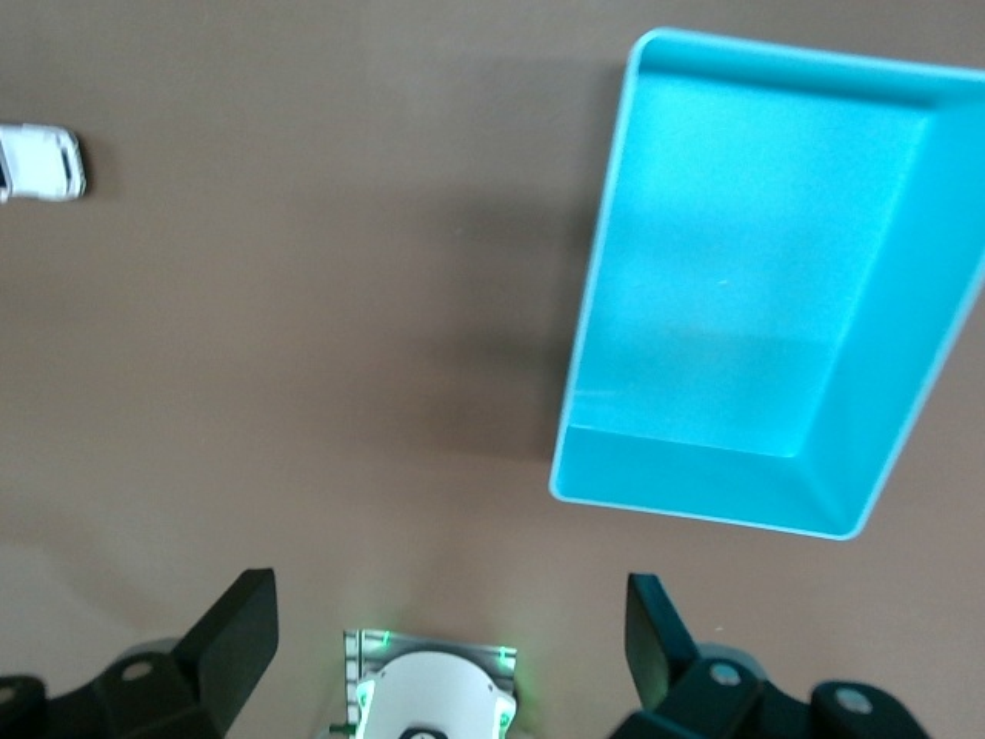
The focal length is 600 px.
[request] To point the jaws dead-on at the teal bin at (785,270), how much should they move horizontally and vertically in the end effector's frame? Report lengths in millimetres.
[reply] 244 to the right, 104 up
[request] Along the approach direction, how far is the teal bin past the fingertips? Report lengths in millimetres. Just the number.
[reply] 319
